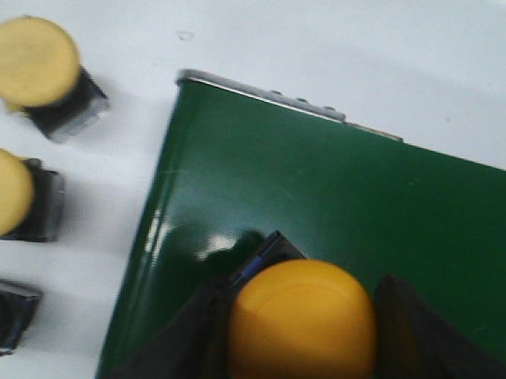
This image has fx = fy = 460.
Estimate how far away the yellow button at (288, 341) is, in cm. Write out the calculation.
Actual size ~ 3.7 cm
Edges: (228, 341), (376, 341)
Size in pixels = 376 - 228 = 148 px
Depth = focal length * actual size / size in pixels = 460 * 3.7 / 148 = 11.5 cm
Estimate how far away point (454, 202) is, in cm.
23.5
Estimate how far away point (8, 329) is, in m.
0.216
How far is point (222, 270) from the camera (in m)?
0.205
